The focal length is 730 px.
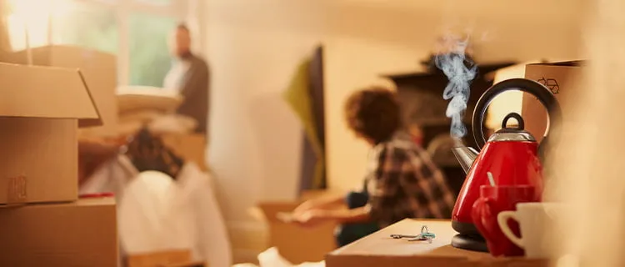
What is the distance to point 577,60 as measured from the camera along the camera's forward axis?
1191mm

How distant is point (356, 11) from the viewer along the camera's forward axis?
4.95 meters

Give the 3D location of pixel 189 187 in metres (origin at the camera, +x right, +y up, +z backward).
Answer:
(-0.56, -0.25, -3.37)

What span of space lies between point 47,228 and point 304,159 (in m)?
3.88

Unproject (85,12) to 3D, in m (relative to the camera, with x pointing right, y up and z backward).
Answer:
(-1.49, 0.79, -4.82)

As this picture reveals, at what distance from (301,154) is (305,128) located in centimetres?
20

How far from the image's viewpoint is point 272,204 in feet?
13.4

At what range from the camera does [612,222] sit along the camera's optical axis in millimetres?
785

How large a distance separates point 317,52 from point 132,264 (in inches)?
100.0

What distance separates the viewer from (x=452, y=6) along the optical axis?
4477mm

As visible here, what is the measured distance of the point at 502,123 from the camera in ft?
3.44

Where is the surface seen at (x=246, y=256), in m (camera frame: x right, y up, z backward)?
(-0.48, -0.90, -5.36)

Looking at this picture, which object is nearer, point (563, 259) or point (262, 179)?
point (563, 259)

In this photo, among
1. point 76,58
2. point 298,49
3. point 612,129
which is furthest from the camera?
point 298,49

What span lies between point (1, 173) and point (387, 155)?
1.56m

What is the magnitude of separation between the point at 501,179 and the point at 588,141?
0.17 meters

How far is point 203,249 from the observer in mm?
3338

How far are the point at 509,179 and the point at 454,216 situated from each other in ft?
0.33

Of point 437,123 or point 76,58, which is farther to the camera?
point 437,123

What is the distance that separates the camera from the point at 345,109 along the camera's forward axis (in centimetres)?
288

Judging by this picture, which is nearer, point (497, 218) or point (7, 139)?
point (497, 218)

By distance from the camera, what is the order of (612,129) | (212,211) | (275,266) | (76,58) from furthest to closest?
(212,211) > (76,58) > (275,266) > (612,129)

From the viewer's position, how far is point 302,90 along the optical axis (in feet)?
17.0
